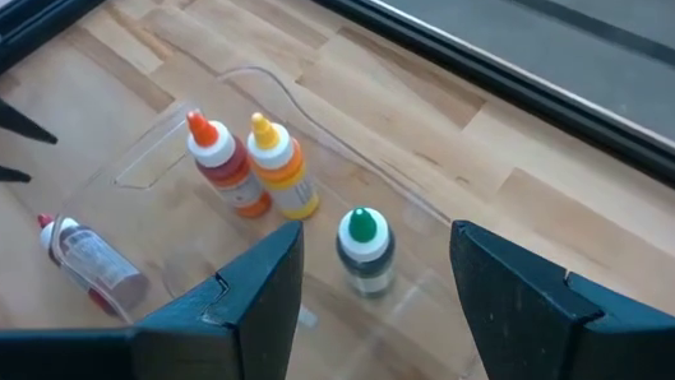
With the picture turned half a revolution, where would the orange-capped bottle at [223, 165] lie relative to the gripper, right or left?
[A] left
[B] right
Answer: B
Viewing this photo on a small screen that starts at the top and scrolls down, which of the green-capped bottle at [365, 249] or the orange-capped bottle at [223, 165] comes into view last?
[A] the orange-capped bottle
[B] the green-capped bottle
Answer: B
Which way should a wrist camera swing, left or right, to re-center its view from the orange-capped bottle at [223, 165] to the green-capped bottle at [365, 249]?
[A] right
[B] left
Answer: A
